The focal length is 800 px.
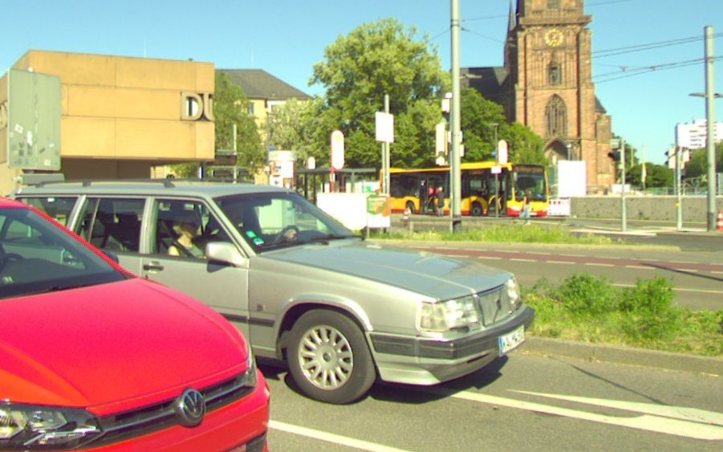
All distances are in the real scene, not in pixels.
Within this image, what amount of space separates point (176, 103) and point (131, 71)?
265cm

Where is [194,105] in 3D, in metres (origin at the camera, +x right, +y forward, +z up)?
(-8.14, 38.24, 5.69)

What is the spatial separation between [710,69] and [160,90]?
22457 mm

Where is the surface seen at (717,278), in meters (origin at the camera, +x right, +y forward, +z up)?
(5.65, 14.48, -0.78)

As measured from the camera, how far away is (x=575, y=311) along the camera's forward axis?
9.33 m

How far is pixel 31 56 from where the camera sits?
33.5 metres

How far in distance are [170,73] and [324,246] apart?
109ft

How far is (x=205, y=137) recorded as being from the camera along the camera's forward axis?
38.2m

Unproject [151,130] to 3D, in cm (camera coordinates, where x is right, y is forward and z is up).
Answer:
(-991, 3669, 436)

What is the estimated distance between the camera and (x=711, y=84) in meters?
31.0

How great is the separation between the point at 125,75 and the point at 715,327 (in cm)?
3179

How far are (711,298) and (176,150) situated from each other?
2911 centimetres

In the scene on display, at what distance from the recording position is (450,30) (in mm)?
24999

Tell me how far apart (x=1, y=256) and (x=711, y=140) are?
30285mm

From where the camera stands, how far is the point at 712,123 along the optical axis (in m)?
31.1

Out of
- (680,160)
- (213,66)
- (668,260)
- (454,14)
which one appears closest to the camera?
(668,260)

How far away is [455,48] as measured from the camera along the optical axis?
24.6 meters

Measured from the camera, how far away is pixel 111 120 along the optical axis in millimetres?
35636

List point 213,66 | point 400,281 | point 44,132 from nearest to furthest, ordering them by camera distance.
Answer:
point 400,281, point 44,132, point 213,66

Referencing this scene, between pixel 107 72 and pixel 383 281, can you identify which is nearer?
pixel 383 281

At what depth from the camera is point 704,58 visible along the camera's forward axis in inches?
1221

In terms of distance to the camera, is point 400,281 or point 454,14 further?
point 454,14

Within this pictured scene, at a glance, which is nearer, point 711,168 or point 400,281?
point 400,281
